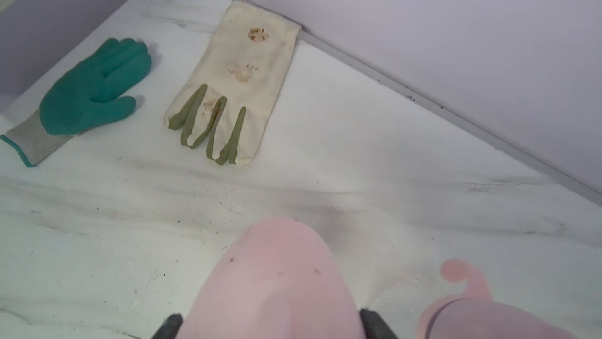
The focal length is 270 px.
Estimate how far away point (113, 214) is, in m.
0.346
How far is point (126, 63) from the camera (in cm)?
40.2
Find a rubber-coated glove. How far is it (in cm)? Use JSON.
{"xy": [95, 95], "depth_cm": 38.8}
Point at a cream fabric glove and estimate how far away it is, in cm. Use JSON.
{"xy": [240, 82], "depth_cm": 39.7}
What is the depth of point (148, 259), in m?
0.326
